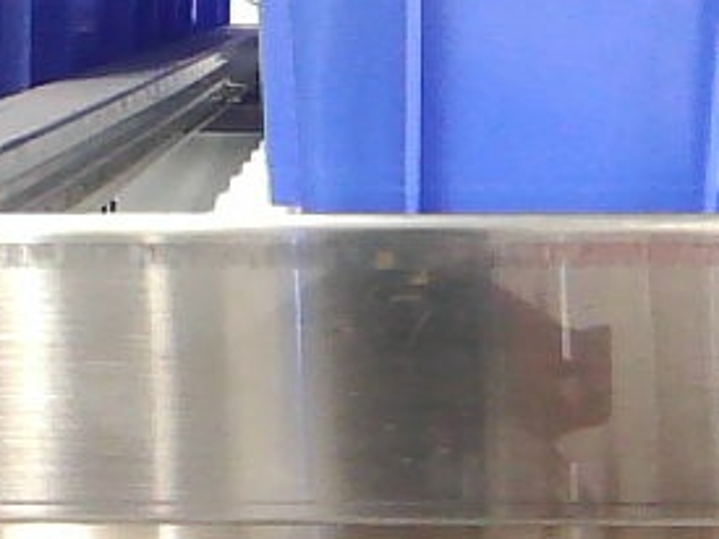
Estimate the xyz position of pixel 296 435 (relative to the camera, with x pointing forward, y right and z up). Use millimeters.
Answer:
(267, -13, -34)

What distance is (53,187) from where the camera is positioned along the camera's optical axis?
18.51 inches

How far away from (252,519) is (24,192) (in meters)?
0.21

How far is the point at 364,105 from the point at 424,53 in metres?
0.02

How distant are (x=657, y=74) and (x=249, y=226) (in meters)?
0.09

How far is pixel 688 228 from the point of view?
0.851 ft

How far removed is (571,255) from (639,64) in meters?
0.05

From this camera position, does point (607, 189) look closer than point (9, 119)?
Yes

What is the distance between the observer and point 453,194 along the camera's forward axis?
287 mm

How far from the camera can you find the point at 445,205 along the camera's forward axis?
28.7cm

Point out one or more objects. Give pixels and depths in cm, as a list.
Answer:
- rail (380, 404): 26.5 cm

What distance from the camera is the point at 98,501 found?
272 mm

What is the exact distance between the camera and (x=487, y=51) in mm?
278

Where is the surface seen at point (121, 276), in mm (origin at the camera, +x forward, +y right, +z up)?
(261, -48, -1)

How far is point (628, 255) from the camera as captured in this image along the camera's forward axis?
0.26 m

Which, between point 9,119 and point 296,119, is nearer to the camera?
point 296,119

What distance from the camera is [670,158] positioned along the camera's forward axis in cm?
28.2
